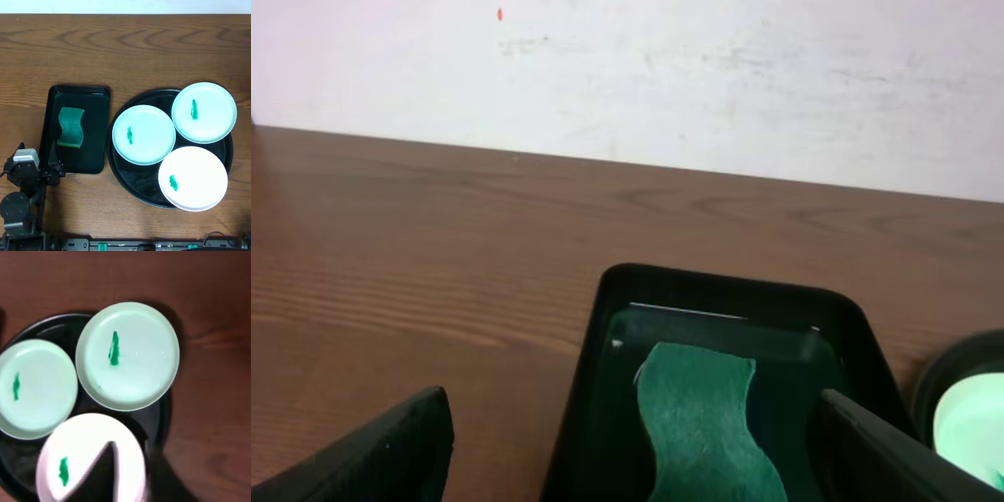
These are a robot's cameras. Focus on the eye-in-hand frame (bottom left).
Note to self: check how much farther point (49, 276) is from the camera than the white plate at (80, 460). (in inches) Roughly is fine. About 3 inches
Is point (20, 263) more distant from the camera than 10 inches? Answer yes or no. Yes
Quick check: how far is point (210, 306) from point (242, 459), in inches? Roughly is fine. About 11 inches
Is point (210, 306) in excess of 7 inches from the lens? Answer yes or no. Yes
